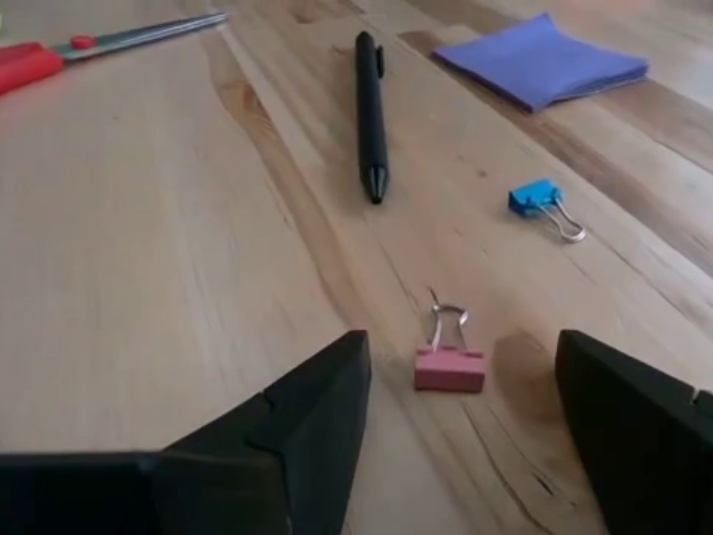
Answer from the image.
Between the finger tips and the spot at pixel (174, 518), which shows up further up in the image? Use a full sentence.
The finger tips are further up in the image.

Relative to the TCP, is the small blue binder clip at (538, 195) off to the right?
yep

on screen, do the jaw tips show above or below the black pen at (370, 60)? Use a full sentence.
The jaw tips appear below the black pen at (370, 60) in the picture.

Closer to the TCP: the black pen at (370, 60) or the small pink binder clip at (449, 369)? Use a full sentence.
The jaws are nearer to one of the black pen at (370, 60) and the small pink binder clip at (449, 369), namely the small pink binder clip.

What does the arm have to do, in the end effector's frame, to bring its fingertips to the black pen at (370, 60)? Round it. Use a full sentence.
Measured from the fingertips in gripper coordinates, the black pen at (370, 60) lies 1 inch to the left, 3 inches up and 6 inches forward.

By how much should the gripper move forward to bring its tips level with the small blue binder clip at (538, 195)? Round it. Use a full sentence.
Measured along the approach axis, the fingertips are short of the small blue binder clip at (538, 195) by 2 inches.

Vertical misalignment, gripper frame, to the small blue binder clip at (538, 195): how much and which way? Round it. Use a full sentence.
The TCP, moving up or down in the tool frame to center on the small blue binder clip at (538, 195), needs to go 1 inch up.

